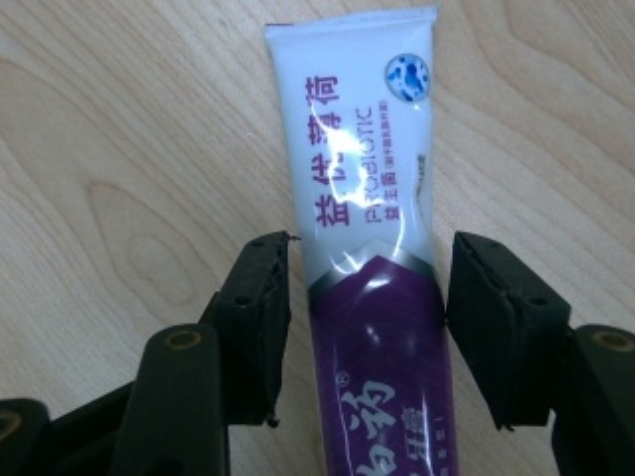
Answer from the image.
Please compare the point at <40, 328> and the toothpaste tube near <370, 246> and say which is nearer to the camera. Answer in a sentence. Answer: It's the toothpaste tube near <370, 246>.
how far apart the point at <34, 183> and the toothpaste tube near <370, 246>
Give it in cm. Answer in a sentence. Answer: That's roughly 10.0 centimetres.
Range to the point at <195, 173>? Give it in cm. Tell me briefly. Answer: Close to 12.5 centimetres.
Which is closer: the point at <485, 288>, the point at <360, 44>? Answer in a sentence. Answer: The point at <485, 288> is closest.
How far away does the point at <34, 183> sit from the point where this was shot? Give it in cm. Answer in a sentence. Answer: Its depth is about 12.8 centimetres.
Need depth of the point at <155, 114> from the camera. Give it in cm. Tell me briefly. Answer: Roughly 12.6 centimetres.
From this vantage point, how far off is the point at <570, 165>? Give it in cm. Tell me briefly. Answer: Estimated at 11.9 centimetres.
